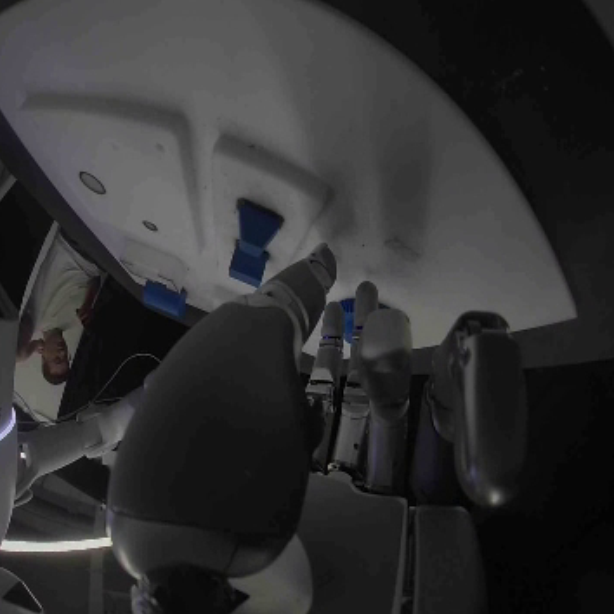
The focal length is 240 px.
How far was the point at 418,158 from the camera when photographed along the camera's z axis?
0.076 metres

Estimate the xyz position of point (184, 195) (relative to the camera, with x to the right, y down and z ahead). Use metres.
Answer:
(-0.068, -0.053, 0.120)

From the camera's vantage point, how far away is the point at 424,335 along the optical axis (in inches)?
8.28

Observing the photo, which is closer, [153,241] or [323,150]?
[323,150]

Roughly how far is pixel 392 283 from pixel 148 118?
155 mm

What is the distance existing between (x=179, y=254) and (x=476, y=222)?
0.219m

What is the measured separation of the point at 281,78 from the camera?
0.065 m

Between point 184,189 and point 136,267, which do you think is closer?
point 184,189

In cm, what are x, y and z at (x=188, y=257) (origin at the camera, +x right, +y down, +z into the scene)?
(-10.7, -3.8, 19.9)

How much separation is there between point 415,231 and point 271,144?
0.073 m

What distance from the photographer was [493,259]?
10.0 centimetres

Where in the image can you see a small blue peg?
(349, 321)

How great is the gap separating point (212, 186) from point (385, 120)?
3.20 inches

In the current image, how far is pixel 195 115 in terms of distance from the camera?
0.264 feet

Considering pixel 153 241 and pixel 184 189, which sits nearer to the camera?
pixel 184 189

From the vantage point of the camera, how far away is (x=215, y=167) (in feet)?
0.311

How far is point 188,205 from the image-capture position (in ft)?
0.424

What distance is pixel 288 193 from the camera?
0.333ft
